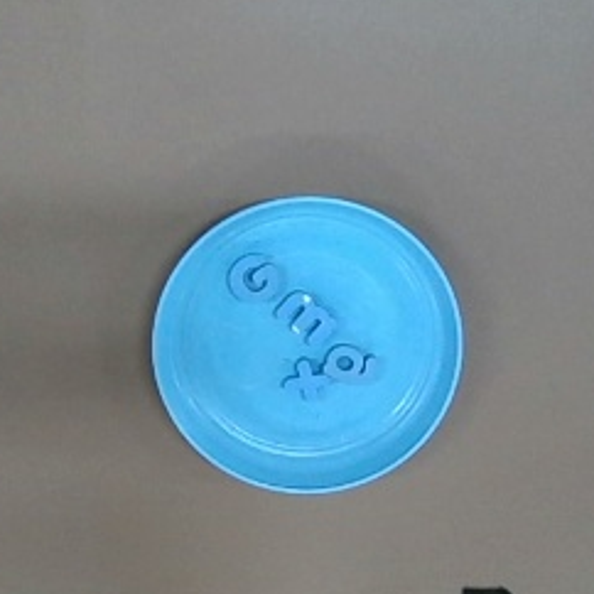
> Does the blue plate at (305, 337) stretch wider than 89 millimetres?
Yes.
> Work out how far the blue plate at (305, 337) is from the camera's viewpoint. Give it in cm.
62.4 centimetres.
